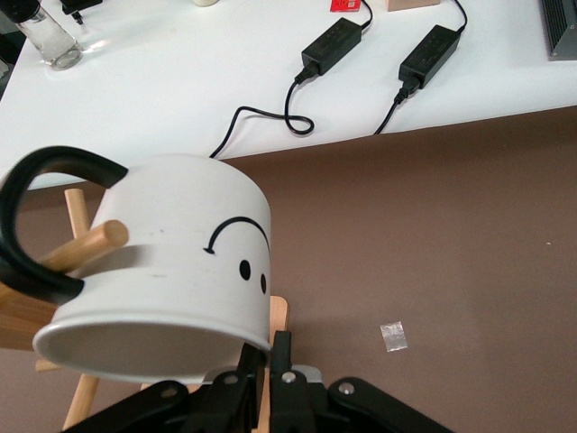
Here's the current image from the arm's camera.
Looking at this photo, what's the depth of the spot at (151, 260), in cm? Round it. 12 centimetres
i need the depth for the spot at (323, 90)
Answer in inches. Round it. 23 inches
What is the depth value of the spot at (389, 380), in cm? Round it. 38 centimetres
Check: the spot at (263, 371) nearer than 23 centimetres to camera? Yes
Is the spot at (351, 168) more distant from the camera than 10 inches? Yes
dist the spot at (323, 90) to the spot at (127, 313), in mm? 539 millimetres
